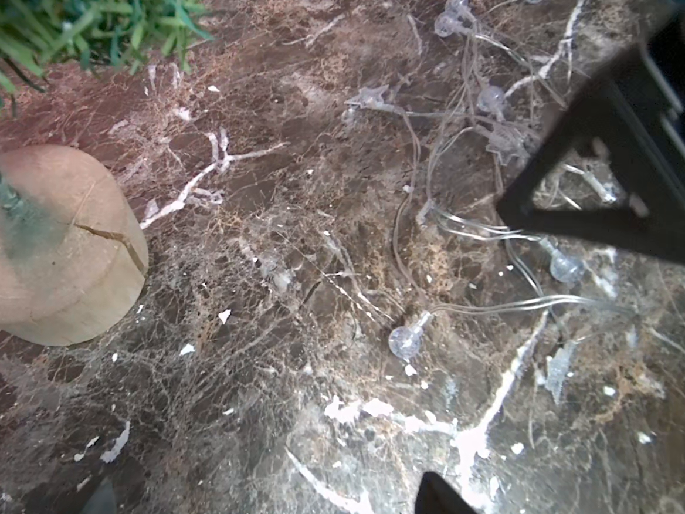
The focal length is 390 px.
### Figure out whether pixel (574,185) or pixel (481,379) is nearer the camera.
pixel (481,379)

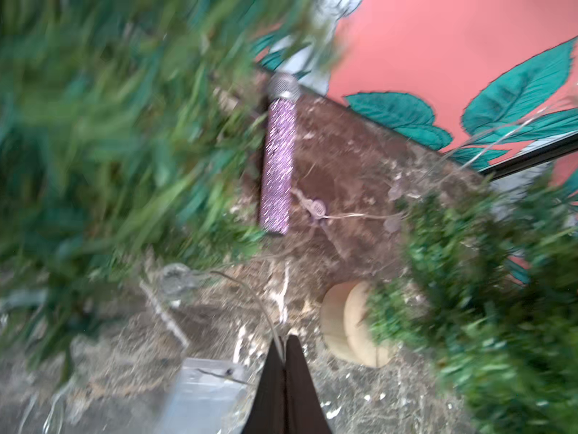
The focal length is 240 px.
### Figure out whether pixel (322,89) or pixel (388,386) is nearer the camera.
pixel (388,386)

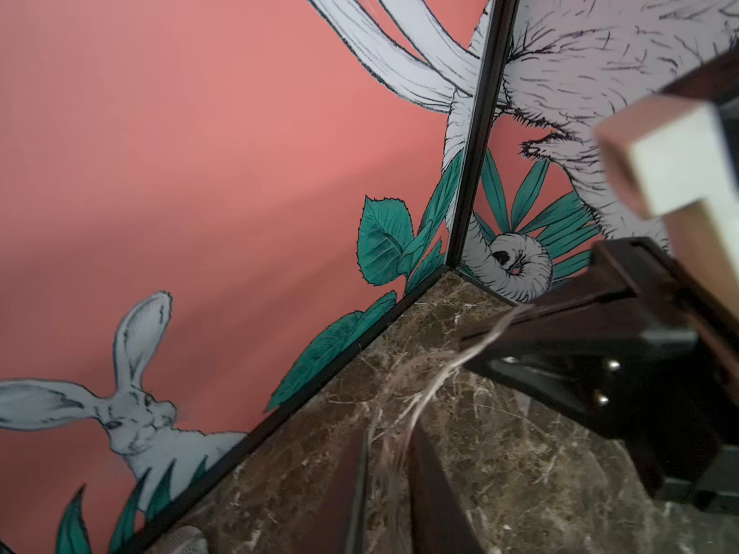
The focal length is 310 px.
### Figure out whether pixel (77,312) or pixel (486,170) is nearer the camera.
pixel (77,312)

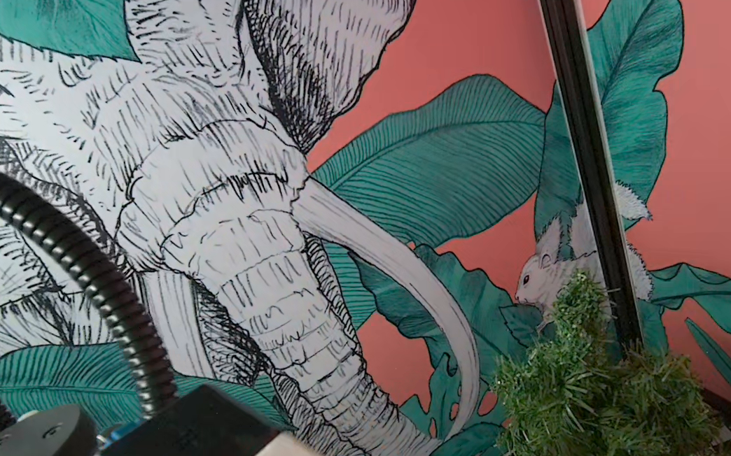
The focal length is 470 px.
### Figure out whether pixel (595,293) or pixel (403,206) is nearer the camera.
pixel (595,293)

